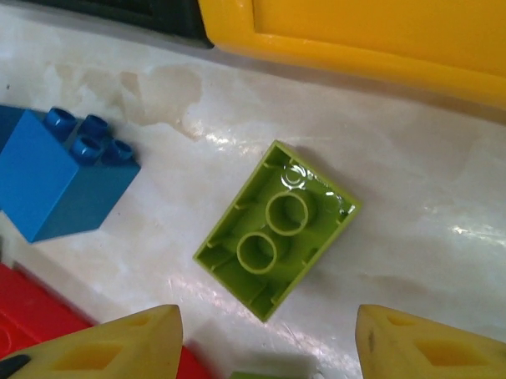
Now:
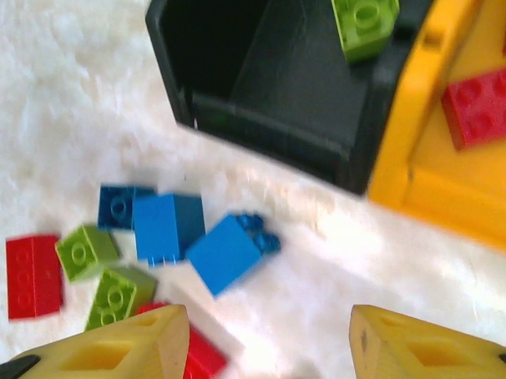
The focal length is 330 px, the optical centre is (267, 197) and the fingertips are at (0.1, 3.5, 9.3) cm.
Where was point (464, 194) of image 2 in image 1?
out of view
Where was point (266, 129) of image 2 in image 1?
out of view
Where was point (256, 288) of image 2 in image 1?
[118, 226]
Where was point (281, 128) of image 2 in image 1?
out of view
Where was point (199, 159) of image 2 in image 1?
[21, 53]
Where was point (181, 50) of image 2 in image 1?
out of view
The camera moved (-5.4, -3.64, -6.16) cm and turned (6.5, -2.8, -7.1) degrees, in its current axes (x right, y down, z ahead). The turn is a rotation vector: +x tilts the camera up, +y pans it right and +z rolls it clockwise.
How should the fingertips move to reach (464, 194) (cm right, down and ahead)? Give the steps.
Match in image 1: out of view, so can't triangulate
Depth ≈ 13.1 cm
Right of the camera = (x − centre x) × depth / focal length = (464 − 267) × 13.1 / 330 = 7.8 cm
Down from the camera = (y − centre y) × depth / focal length = (194 − 197) × 13.1 / 330 = -0.1 cm
From the fingertips = (right, down, depth) − fingertips = (7.8, -0.1, 13.1) − (0.1, 3.5, 9.3) = (7.7, -3.6, 3.8) cm
Between the fingers? no
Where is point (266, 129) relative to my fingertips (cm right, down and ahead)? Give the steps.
Match in image 1: out of view, so can't triangulate
Depth ≈ 16.7 cm
Right of the camera = (x − centre x) × depth / focal length = (266 − 267) × 16.7 / 330 = -0.1 cm
Down from the camera = (y − centre y) × depth / focal length = (129 − 197) × 16.7 / 330 = -3.4 cm
From the fingertips = (right, down, depth) − fingertips = (-0.1, -3.4, 16.7) − (0.1, 3.5, 9.3) = (-0.2, -6.9, 7.4) cm
Between the fingers? no
